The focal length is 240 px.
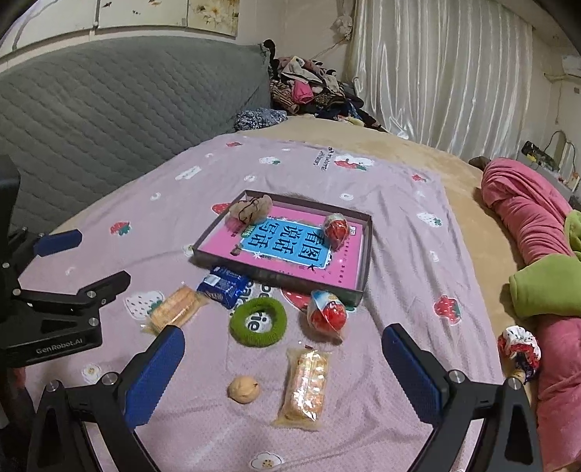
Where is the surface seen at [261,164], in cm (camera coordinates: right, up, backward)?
(-9.3, 23.1, -74.5)

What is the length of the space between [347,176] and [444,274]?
0.420 metres

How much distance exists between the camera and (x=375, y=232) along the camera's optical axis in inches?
19.63

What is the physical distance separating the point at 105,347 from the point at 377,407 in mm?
380

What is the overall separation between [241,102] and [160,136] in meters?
0.660

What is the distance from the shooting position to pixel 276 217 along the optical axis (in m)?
0.529

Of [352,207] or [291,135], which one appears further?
[291,135]

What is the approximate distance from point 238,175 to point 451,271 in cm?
60.7

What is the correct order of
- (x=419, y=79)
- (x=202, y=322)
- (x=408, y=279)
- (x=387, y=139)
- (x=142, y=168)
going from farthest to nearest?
(x=419, y=79) → (x=387, y=139) → (x=142, y=168) → (x=408, y=279) → (x=202, y=322)

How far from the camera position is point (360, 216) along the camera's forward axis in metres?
0.515

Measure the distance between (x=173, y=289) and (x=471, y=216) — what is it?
859 mm

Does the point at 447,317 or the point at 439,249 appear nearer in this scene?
the point at 447,317

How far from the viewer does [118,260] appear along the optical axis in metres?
0.381

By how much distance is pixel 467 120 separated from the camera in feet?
6.092

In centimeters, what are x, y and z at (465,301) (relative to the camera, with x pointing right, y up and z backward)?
(33.5, -11.4, -35.3)

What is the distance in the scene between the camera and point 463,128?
1922 mm

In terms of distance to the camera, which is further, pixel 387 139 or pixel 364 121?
pixel 364 121

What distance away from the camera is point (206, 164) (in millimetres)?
740

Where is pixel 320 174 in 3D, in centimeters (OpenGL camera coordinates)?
(9.1, 18.7, -70.8)

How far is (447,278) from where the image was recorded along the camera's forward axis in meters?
0.398

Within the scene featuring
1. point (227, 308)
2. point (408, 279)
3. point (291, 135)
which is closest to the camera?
point (227, 308)

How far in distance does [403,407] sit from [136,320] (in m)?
0.391

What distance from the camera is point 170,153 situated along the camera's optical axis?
867 millimetres
